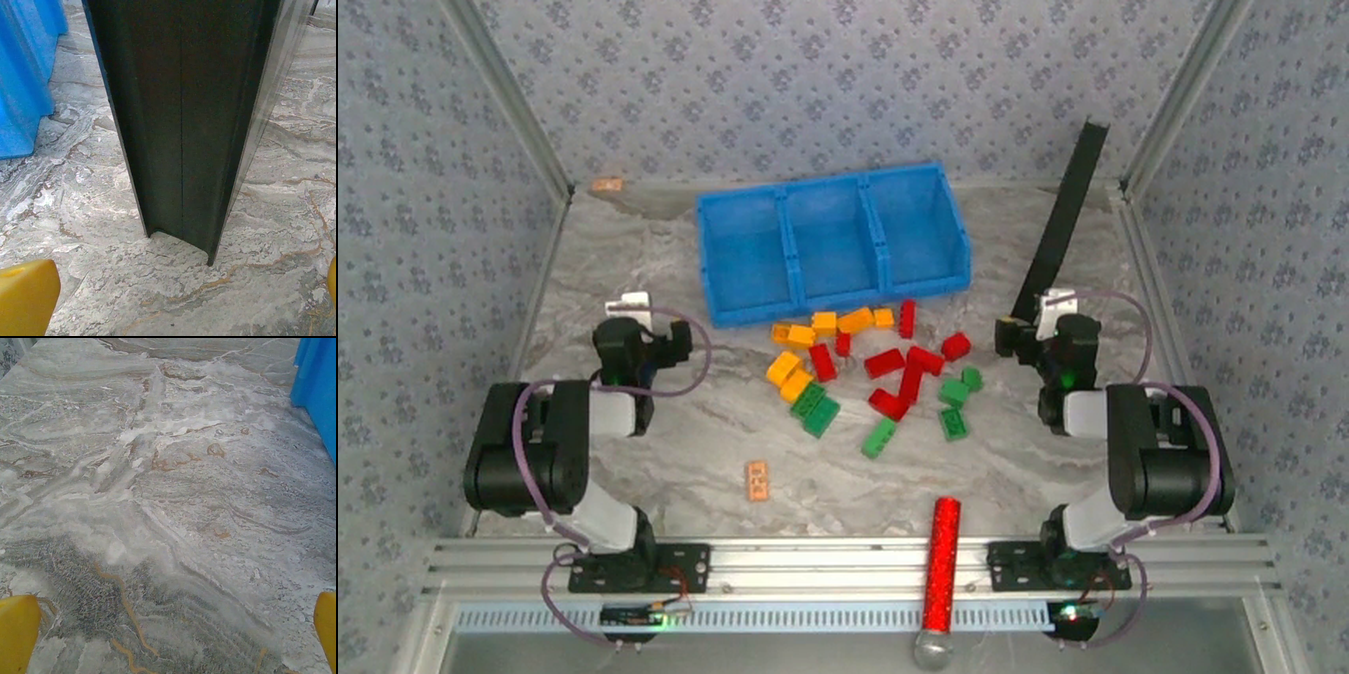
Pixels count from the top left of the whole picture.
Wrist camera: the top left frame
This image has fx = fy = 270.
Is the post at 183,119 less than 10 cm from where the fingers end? yep
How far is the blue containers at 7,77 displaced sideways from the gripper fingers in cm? Around 10.8 cm left.
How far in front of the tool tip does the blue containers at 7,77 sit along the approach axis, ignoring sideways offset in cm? Around 9.6 cm to go.
